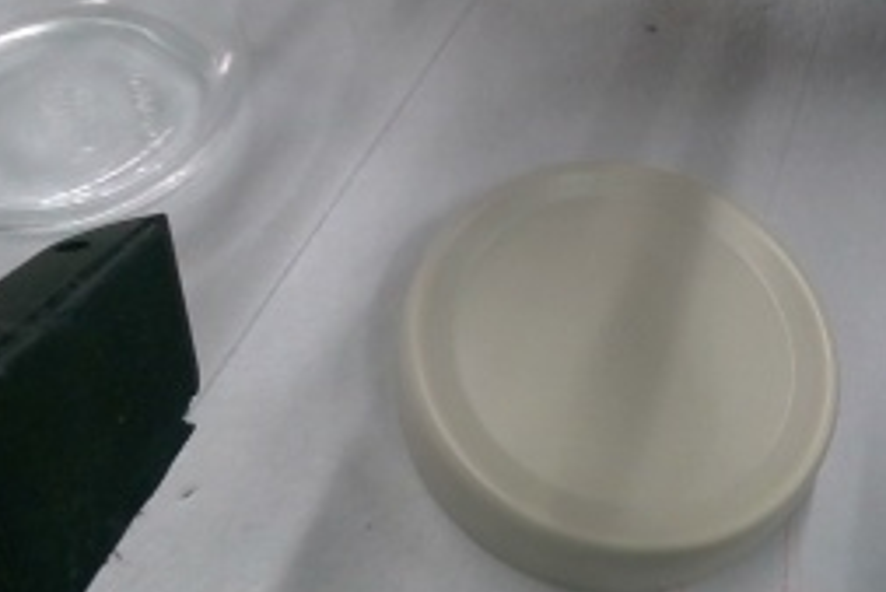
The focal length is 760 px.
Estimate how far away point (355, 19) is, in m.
0.201
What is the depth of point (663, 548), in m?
0.124
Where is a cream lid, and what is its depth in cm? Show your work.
Position in the image: (621, 373)
Edge pixels: (397, 376), (835, 376)
Apparent size = 835 − 397 = 438 px
Real size ≈ 8.1 cm
Distance = focal length × real size ÷ apparent size = 760 × 8.1 ÷ 438 = 14.1 cm
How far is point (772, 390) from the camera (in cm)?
13.9
